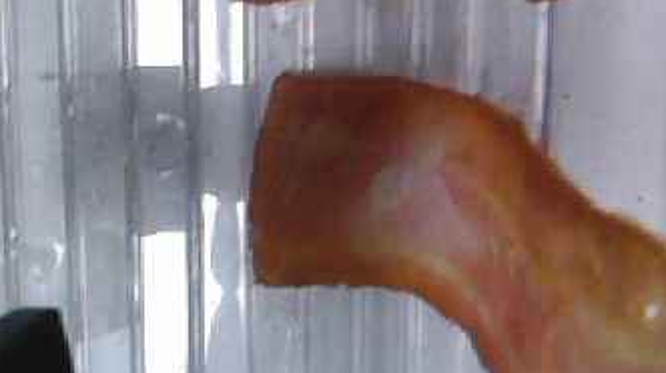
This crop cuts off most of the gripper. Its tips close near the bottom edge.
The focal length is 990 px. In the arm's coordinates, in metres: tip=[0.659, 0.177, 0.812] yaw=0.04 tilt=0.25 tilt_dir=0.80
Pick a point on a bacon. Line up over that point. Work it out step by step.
Bacon: pixel (498, 317)
Going straight down, the gripper lands at: (403, 214)
Error right in the picture ≈ 0.013 m
Error up in the picture ≈ -0.012 m
Picture right, in the arm's axes = (cos(yaw), sin(yaw)) = (cos(0.04), sin(0.04)) = (0.999, 0.040)
Picture up, in the arm's axes = (-sin(yaw), cos(yaw)) = (-0.040, 0.999)
Move = error right × picture right + error up × picture up = 0.013 × (0.999, 0.040) + (-0.012) × (-0.040, 0.999) = (0.013, -0.011) m
Goal = tip + move = (0.659, 0.177) + (0.013, -0.011) = (0.672, 0.166) m
Length of the move = √(0.013² + (-0.011)²) = 0.017 m
Lined up before moving (within 0.02 m)? 0.017 < 0.02, so yes
